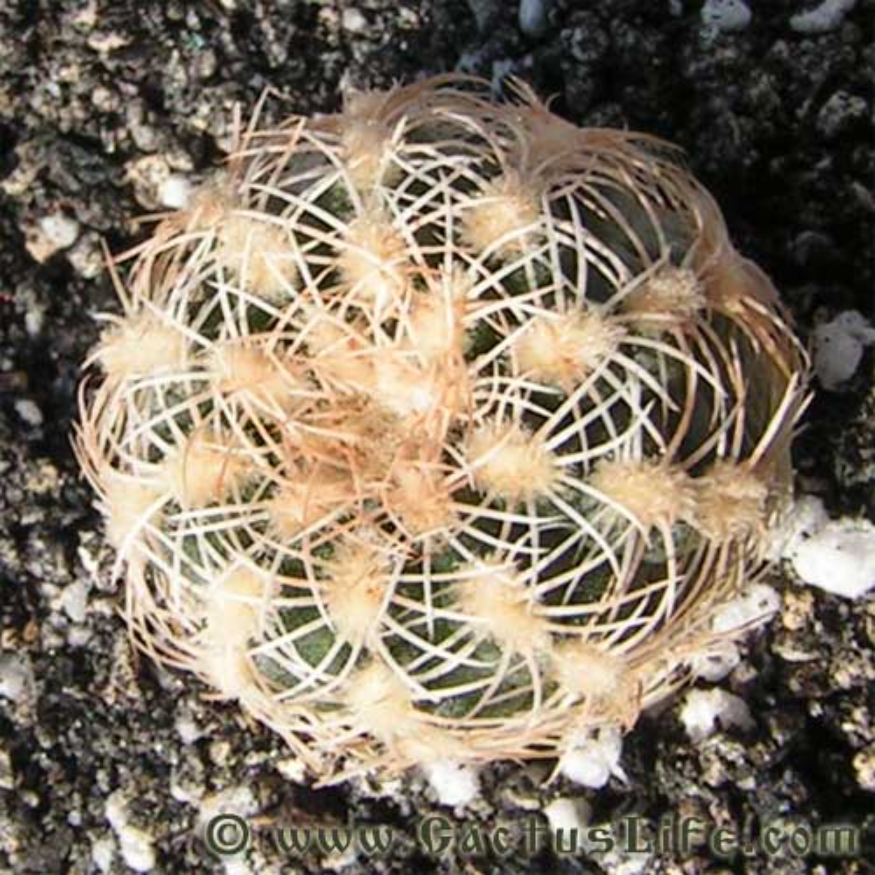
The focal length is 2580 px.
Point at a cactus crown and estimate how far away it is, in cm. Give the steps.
Position in the image: (440, 429)
Endpoints: (114, 545), (776, 303)
Size in the image = √((776 − 114)² + (545 − 303)²) = 705 px
Actual size ≈ 3.4 cm
Distance = focal length × actual size / size in the image = 2580 × 3.4 / 705 = 12.4 cm
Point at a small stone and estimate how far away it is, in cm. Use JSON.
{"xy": [51, 237], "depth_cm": 16.2}
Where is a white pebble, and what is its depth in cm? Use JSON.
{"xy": [713, 713], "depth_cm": 14.9}
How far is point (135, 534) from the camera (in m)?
0.13
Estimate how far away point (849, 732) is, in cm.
14.9
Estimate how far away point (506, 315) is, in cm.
12.3
